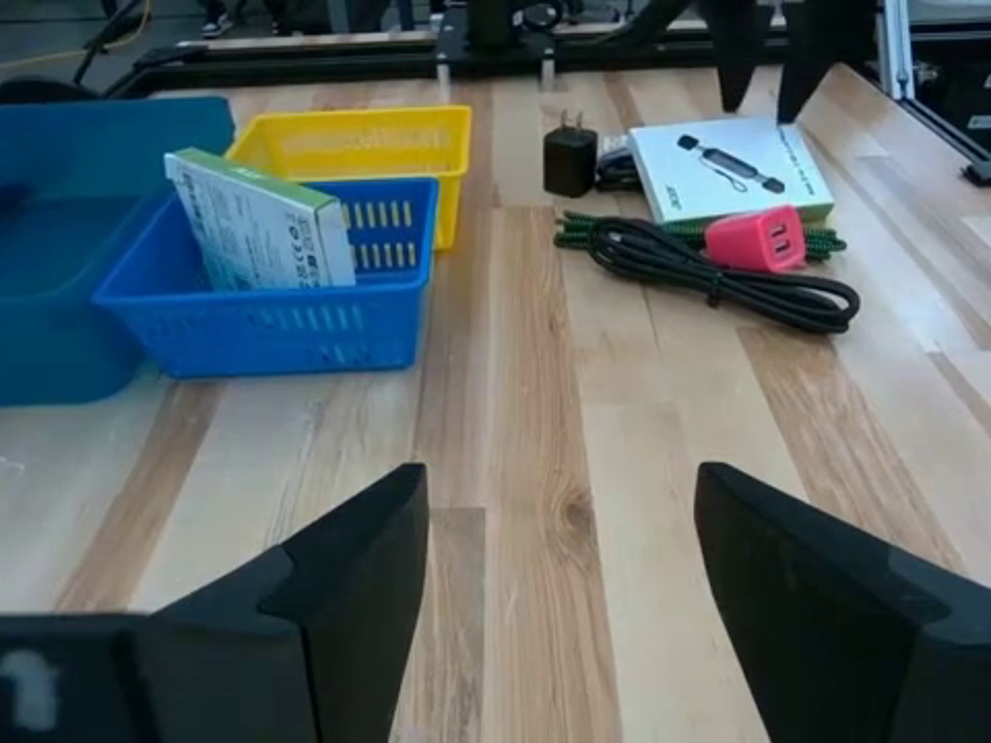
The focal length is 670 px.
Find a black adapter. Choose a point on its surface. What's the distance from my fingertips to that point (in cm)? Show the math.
Where the fingertips would meet: pixel (570, 494), depth ≈ 11.0 cm
Black adapter: pixel (570, 143), depth ≈ 46.1 cm
Forward = object depth − fingertip depth = 46.1 − 11.0 = 35.1 cm
Right of the fingertips ≈ 3.3 cm
Down from the fingertips ≈ -18.1 cm
Total distance = √(forward² + right² + down²) = √(35.1² + 3.3² + (-18.1)²) = 39.6 cm
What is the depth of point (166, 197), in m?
0.367
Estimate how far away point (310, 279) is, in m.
0.320
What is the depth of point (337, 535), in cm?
7.8
